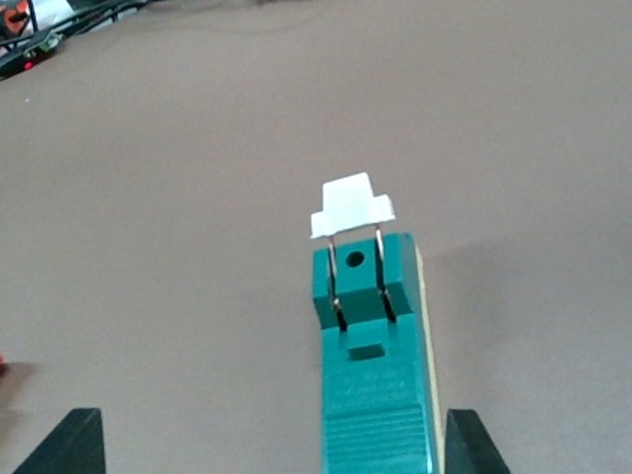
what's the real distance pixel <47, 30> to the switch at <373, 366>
0.616 metres

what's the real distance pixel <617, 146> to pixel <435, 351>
0.148 metres

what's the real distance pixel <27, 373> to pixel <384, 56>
0.323 metres

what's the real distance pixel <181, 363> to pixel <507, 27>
0.308 metres

